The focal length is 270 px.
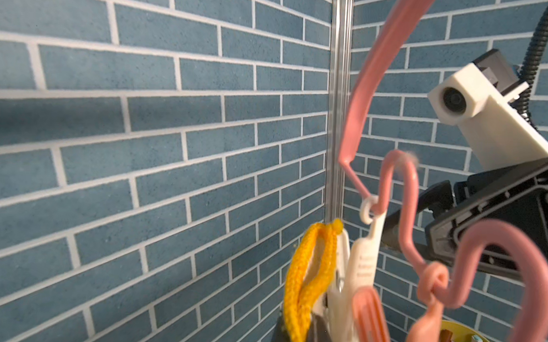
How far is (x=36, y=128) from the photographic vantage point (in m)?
0.249

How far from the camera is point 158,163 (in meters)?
0.338

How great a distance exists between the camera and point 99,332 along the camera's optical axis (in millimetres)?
320

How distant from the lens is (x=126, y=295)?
0.337 m

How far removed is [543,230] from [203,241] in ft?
1.240

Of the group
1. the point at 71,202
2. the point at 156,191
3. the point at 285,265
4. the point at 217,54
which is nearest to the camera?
the point at 71,202

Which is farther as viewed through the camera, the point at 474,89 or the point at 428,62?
the point at 428,62

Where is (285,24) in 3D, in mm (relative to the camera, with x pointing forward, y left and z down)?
(450, -20, -231)

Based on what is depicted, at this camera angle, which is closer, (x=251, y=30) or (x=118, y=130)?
(x=118, y=130)

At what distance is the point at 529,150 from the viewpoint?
152 mm

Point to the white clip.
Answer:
(357, 281)

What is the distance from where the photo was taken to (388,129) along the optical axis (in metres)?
0.540

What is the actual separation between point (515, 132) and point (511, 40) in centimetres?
35.1

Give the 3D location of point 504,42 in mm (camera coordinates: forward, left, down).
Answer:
(385, -359, -186)

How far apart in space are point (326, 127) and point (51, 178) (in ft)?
1.580

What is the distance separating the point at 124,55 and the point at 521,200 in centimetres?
34.9

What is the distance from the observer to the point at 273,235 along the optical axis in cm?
53.6

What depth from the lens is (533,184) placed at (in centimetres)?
13.0
